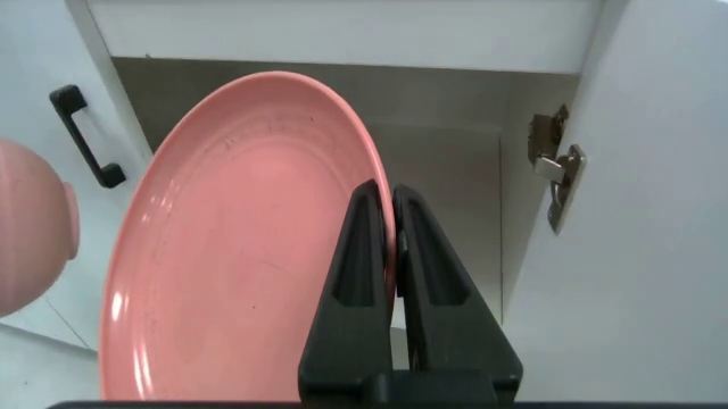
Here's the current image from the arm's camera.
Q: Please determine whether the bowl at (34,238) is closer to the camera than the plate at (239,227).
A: nope
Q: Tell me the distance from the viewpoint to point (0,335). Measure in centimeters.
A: about 91.8 centimeters
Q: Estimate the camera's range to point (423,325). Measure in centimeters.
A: about 7.5 centimeters
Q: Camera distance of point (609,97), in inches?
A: about 7.0 inches
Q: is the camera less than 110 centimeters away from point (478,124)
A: yep
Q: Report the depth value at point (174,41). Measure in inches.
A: about 10.2 inches
